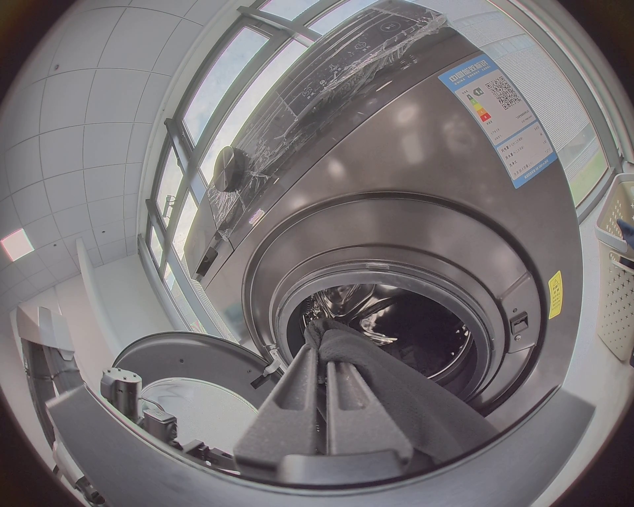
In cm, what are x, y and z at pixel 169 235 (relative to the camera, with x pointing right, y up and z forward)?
(-215.0, 26.0, 200.9)

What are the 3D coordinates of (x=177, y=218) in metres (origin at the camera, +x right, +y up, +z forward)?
(-1.763, 0.450, 1.767)

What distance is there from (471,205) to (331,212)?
0.413 ft

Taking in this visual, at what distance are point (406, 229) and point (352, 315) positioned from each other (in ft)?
1.553

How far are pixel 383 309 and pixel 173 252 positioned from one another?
2826 millimetres

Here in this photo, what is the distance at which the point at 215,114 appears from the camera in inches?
43.72

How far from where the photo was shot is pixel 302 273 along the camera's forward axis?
215mm

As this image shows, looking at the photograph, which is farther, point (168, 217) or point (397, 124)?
point (168, 217)

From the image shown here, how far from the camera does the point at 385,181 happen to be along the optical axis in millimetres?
133

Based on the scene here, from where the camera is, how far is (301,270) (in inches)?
8.42

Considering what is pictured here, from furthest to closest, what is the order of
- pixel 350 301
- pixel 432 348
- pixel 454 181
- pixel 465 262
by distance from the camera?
1. pixel 350 301
2. pixel 432 348
3. pixel 465 262
4. pixel 454 181

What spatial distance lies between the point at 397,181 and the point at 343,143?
2.28 inches

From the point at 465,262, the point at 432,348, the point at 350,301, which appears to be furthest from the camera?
the point at 350,301

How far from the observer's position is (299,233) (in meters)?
0.195

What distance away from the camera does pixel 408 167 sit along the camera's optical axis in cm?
12.1

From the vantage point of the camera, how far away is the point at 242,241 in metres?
0.230

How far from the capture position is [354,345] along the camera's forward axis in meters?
0.077

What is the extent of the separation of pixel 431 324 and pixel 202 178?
197.1 centimetres

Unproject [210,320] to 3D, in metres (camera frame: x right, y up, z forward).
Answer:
(-1.462, -0.908, 2.015)

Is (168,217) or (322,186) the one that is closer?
(322,186)

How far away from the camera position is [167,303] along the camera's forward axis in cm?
242.2

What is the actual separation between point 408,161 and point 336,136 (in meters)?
0.066
